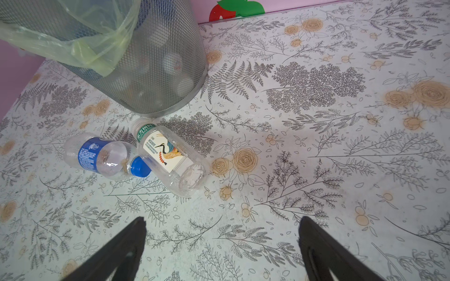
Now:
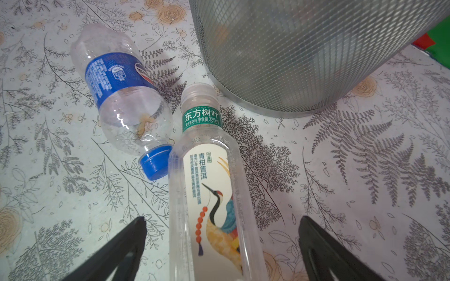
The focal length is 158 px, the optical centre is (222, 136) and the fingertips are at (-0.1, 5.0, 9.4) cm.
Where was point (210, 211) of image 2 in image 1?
[162, 151]
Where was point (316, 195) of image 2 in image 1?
[223, 118]
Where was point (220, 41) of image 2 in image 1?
[129, 96]
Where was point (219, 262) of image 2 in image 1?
[173, 160]
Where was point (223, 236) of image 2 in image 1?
[171, 152]
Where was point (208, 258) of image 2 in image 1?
[169, 162]
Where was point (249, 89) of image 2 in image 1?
[159, 103]
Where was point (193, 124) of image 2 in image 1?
[142, 136]
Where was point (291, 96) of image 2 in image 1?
[179, 89]
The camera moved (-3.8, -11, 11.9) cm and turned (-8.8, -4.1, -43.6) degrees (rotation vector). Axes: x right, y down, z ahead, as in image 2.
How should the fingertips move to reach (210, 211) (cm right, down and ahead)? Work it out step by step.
Same point in image 1: (162, 151)
Lens distortion: small
Without the rotation = (162, 151) rotated by (8.8, 4.1, 43.6) degrees = (188, 88)
Parallax in y = 88 - 211 = -123 px
Pixels from centre = 88 - 136 = -48 px
Depth = (focal length * move down - pixels from centre * move ahead) / parallax = (158 * (-11) - (-48) * 11.9) / (-123) = (-1738 - (-571.2)) / (-123) = -1166.8 / (-123) = 9.5 cm
Right of the camera: about -0.7 cm
Down from the camera: about 4.2 cm
From the fingertips = (right, down, depth) - fingertips = (-0.7, 4.2, 9.5) - (-0.1, 5.0, 9.4) = (-0.6, -0.8, 0.1) cm
Would closing now pinch that exact spot? yes
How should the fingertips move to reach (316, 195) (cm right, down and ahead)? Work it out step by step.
Same point in image 1: (223, 118)
Lens distortion: small
Without the rotation = (223, 118) rotated by (8.8, 4.1, 43.6) degrees = (255, 105)
Parallax in y = 105 - 195 = -90 px
Pixels from centre = 105 - 136 = -31 px
Depth = (focal length * move down - pixels from centre * move ahead) / parallax = (158 * (-11) - (-31) * 11.9) / (-90) = (-1738 - (-368.9)) / (-90) = -1369.1 / (-90) = 15.2 cm
Right of the camera: about 9.1 cm
Down from the camera: about 5.3 cm
From the fingertips = (right, down, depth) - fingertips = (9.1, 5.3, 15.2) - (-0.1, 5.0, 9.4) = (9.2, 0.3, 5.8) cm
Would closing now pinch that exact spot? no
